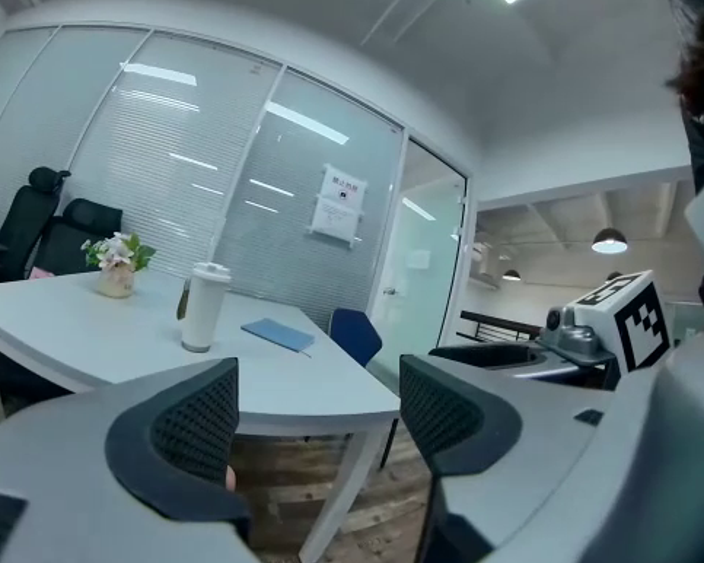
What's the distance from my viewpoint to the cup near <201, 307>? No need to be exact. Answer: 0.4 m.
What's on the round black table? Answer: The table is actually white, and it holds flowers, a tumbler and a flat blue item.
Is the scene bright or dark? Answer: Fairly bright
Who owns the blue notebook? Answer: Can't tell from the photo
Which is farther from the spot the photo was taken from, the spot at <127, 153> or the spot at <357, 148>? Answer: The spot at <357, 148>.
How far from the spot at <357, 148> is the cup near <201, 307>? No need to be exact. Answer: 1.6 m.
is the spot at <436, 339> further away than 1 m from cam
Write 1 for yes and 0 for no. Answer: 1
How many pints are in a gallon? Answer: 8 pints
